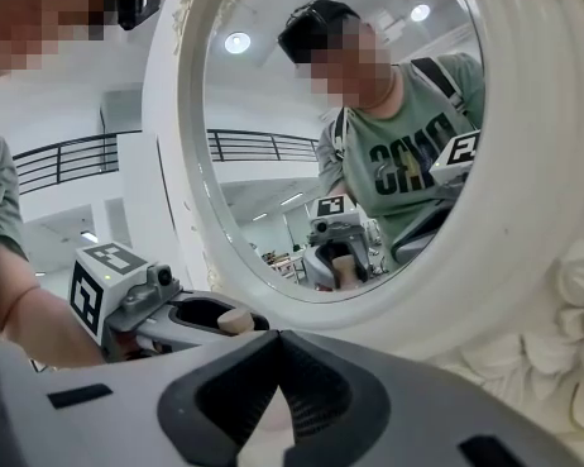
What's the range from the camera to the spot at (114, 287)?
A) 11.4 cm B) 6.7 cm
A
Of the spot at (438, 357) and the spot at (161, 198), which is a longer way from the camera?
A) the spot at (161, 198) B) the spot at (438, 357)
A
how much farther is the spot at (171, 234) compared to the spot at (181, 103)
A) 89.8 cm B) 62.3 cm
B
Guess how far the spot at (173, 222) is from the lens.
A) 51.1 cm B) 26.6 cm C) 98.0 cm
C
Find the distance between the spot at (288, 301) and the camera.
A) 36.3 cm B) 22.4 cm
B
